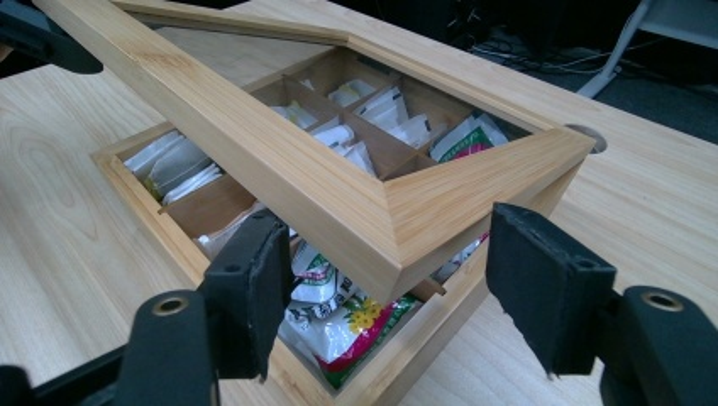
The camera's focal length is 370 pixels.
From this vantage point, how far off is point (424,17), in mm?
Approximately 1580 mm.

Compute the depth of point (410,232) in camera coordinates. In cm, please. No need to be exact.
9 cm from the camera.

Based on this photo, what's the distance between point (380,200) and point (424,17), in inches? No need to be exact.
Estimated: 67 in.

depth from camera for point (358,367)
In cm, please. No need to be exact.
Point (358,367) sits about 16 cm away.

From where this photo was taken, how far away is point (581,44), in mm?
I'd say 1889 mm.

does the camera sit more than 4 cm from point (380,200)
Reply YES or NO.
YES

